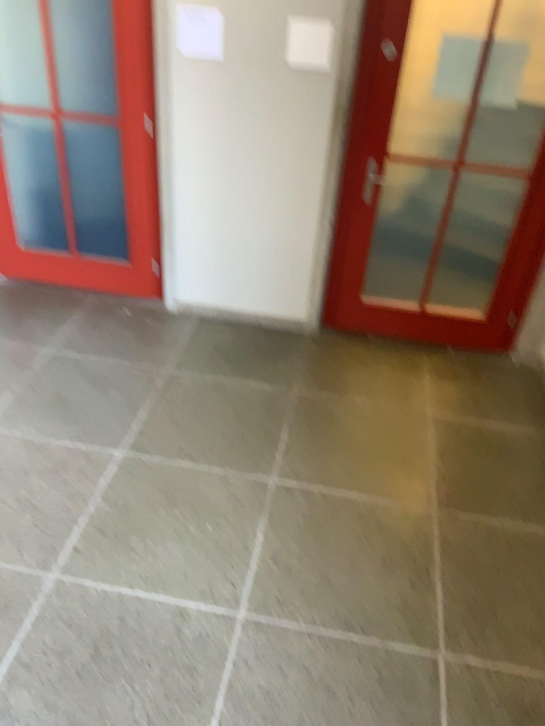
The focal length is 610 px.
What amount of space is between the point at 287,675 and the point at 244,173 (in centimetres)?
249

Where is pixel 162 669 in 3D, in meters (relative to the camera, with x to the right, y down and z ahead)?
(-0.37, 1.05, 2.03)

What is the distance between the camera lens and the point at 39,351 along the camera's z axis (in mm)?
3438

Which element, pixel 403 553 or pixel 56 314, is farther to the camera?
pixel 56 314

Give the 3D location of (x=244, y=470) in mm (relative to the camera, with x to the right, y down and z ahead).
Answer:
(-126, 534, 2795)

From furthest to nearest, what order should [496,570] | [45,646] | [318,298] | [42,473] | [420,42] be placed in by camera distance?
[318,298], [420,42], [42,473], [496,570], [45,646]

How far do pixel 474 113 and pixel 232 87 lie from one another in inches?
48.6

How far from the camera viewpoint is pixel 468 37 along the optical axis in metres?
2.90

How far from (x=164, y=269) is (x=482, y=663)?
9.03 feet

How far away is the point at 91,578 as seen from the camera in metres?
2.29

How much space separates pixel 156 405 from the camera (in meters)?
3.13

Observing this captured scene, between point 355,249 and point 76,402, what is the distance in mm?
1782

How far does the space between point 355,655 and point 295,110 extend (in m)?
2.55

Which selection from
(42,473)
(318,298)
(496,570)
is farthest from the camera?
(318,298)

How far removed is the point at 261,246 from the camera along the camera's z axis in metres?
3.62

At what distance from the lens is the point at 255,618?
2.20m

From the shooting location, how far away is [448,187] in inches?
129

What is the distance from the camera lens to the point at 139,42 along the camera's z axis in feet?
10.3

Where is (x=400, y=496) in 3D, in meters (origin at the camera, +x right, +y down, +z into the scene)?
(0.58, 0.64, 2.73)

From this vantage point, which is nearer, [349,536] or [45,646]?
[45,646]

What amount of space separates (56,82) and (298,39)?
53.8 inches

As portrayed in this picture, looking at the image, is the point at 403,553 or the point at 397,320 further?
the point at 397,320

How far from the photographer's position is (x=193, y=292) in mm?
3869
